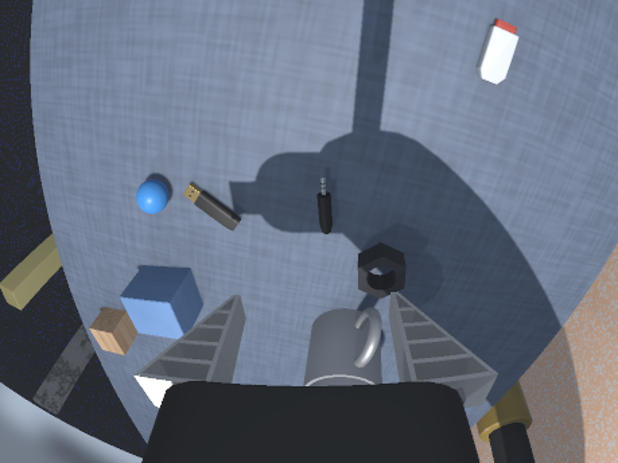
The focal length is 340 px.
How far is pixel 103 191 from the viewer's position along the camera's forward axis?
0.940 ft

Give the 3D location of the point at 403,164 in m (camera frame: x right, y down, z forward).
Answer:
(0.068, -0.049, 0.239)

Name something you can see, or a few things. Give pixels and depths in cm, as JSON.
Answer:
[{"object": "ball", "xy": [152, 197], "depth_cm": 25.2}, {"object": "block", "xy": [163, 300], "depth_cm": 27.8}, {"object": "mug", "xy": [344, 347], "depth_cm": 27.8}, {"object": "plug", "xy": [325, 209], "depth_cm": 25.5}, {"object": "nut", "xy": [381, 280], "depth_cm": 28.6}]

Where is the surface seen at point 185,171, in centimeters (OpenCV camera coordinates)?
(-10.2, -4.8, 26.5)

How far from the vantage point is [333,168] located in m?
0.248

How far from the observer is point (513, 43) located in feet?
0.559

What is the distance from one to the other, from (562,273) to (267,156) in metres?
0.297

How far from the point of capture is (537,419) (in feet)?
1.679

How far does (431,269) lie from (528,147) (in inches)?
5.24

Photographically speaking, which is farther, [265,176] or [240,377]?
[240,377]

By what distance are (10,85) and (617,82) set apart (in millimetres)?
1985

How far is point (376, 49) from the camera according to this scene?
199mm

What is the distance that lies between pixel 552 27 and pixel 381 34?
0.127 metres

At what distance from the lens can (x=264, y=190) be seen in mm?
264

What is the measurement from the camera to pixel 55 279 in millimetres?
1689

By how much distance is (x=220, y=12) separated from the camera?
0.645 ft
